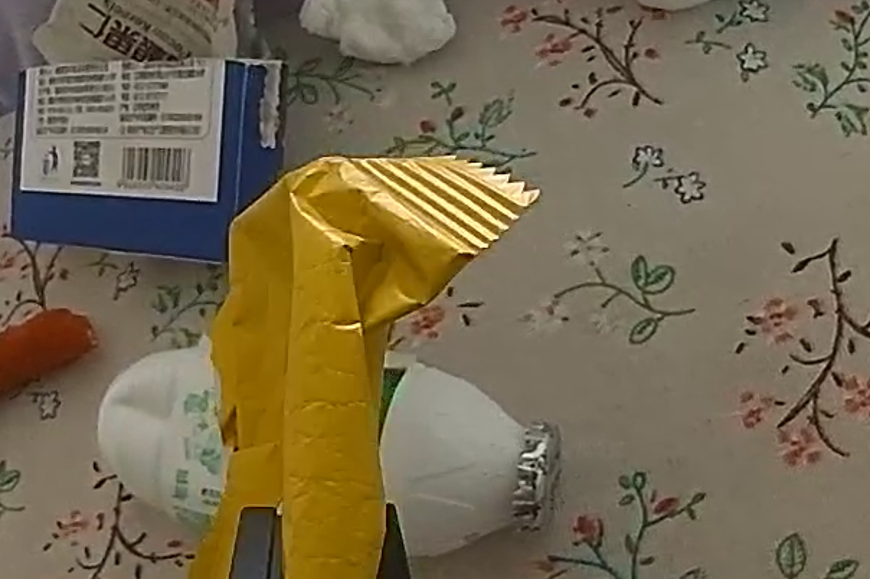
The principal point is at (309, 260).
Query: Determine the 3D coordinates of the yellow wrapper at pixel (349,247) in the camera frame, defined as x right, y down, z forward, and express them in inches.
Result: [0.1, -0.3, 4.0]
